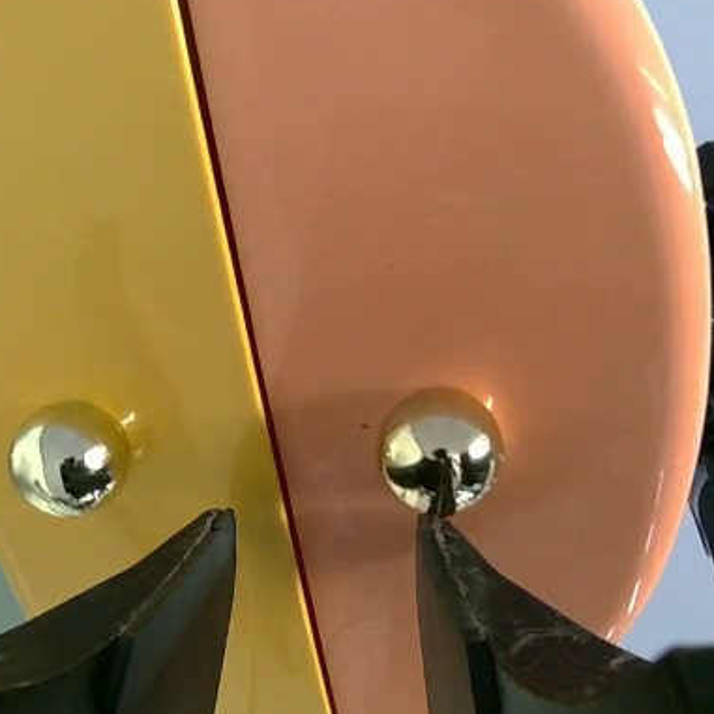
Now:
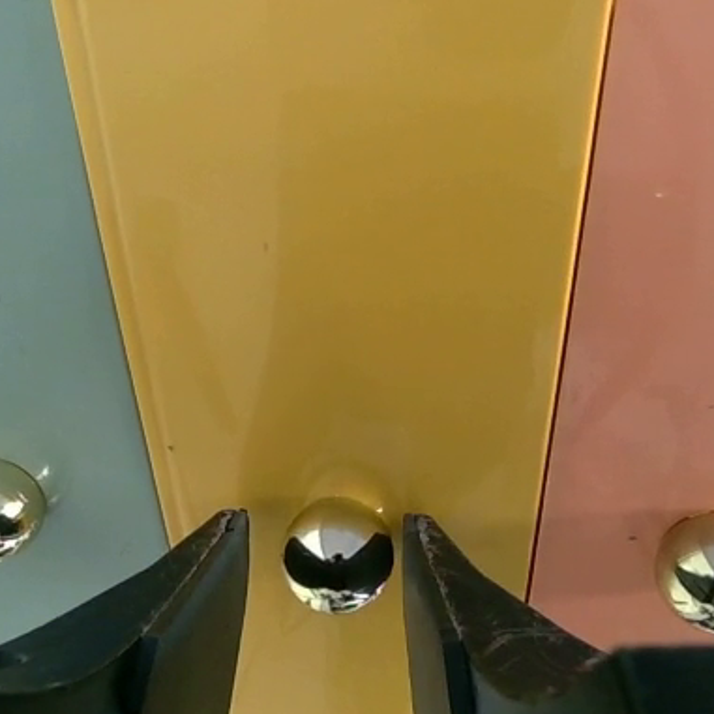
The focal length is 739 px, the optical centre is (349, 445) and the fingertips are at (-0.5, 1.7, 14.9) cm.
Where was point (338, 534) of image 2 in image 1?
[59, 434]
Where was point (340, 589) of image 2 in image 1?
[73, 492]
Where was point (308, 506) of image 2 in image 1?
[37, 411]
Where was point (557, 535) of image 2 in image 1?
[290, 429]
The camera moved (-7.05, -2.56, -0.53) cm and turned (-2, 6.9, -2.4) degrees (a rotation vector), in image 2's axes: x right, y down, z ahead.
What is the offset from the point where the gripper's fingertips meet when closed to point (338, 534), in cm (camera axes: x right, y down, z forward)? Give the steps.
In image 1: (59, 434)
Lens distortion: small
With the camera's turn undone = (59, 434) rotated by (2, -6.9, 2.4) degrees = (-49, 392)
Shift in x = -49 - 338 = -387 px
Pixels from centre = -49 - 349 = -398 px
Depth = (focal length × move right - pixels from centre × move ahead) / shift = (739 × (-7.05) - (-398) × (-0.53)) / (-387) = (-5209.95 - 210.94) / (-387) = -5420.89 / (-387) = 14.0 cm
Right of the camera = (x - centre x) × depth / focal length = (338 - 349) × 14.0 / 739 = -0.2 cm
Down from the camera = (y - centre y) × depth / focal length = (534 - 445) × 14.0 / 739 = 1.7 cm
From the fingertips = (right, down, depth) - fingertips = (-0.2, 1.7, 14.0) - (-0.5, 1.7, 14.9) = (0.3, 0.0, -0.9) cm
Is that point where the fingertips would close? yes
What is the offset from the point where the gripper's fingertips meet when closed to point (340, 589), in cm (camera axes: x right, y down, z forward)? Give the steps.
In image 1: (73, 492)
Lens distortion: small
With the camera's turn undone = (73, 492) rotated by (2, -6.9, 2.4) degrees = (-35, 454)
Shift in x = -35 - 340 = -375 px
Pixels from centre = -35 - 349 = -384 px
Depth = (focal length × move right - pixels from centre × move ahead) / shift = (739 × (-7.05) - (-384) × (-0.53)) / (-375) = (-5209.95 - 203.52) / (-375) = -5413.47 / (-375) = 14.4 cm
Right of the camera = (x - centre x) × depth / focal length = (340 - 349) × 14.4 / 739 = -0.2 cm
Down from the camera = (y - centre y) × depth / focal length = (589 - 445) × 14.4 / 739 = 2.8 cm
From the fingertips = (right, down, depth) - fingertips = (-0.2, 2.8, 14.4) - (-0.5, 1.7, 14.9) = (0.3, 1.1, -0.5) cm
Is that point where the fingertips would close? yes
